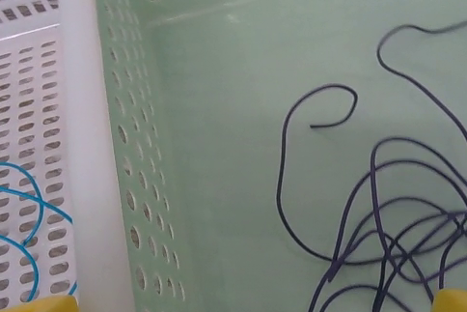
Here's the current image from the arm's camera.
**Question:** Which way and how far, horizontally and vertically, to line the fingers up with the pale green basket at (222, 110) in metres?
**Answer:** 0.02 m to the left; 0.01 m up

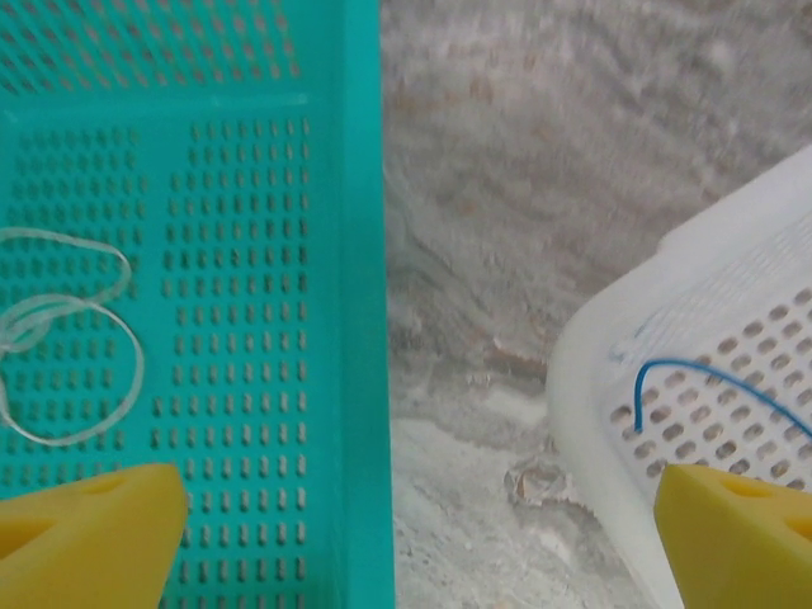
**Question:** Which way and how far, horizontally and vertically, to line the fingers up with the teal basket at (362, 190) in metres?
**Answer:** 0.02 m to the left; 0.04 m up

